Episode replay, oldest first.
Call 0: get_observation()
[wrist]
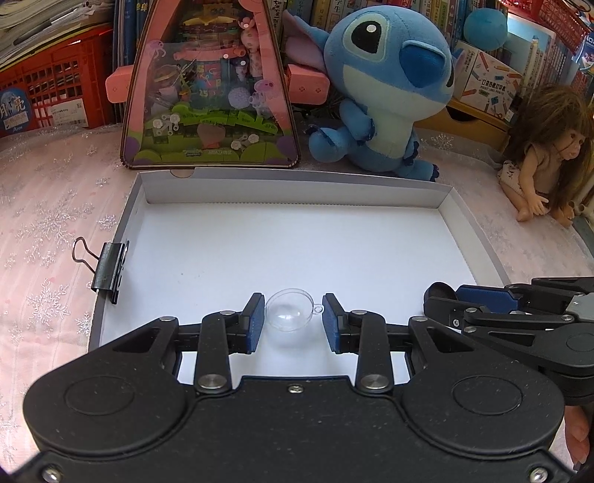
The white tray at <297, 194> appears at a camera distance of 23.1 cm.
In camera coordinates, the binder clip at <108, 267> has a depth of 13.3 cm.
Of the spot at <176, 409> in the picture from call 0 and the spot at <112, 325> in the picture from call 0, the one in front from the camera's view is the spot at <176, 409> in the picture from call 0.
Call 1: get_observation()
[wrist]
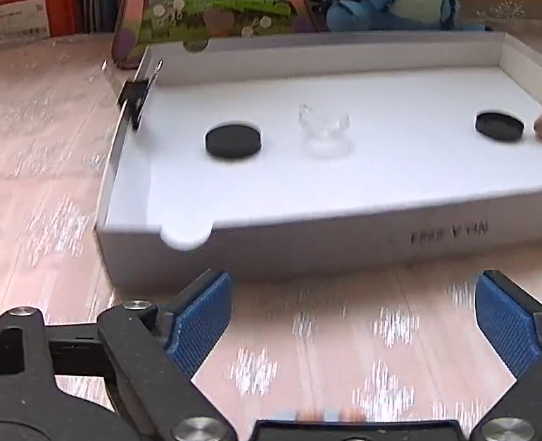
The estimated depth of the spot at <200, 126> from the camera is 33.1 cm.
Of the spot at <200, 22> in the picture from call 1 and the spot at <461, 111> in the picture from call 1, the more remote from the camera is the spot at <200, 22> in the picture from call 1.
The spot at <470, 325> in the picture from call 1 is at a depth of 19.8 cm.
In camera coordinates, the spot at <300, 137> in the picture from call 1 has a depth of 31.9 cm.
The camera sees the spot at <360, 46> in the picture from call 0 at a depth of 19.7 cm.
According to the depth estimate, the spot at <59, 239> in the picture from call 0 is 16.8 cm from the camera.
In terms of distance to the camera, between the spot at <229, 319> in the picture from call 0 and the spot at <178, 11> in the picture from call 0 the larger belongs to the spot at <178, 11> in the picture from call 0.
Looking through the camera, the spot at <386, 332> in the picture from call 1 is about 19.9 cm away.
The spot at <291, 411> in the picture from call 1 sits 17.5 cm from the camera.
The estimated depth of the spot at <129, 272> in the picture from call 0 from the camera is 16.5 cm.
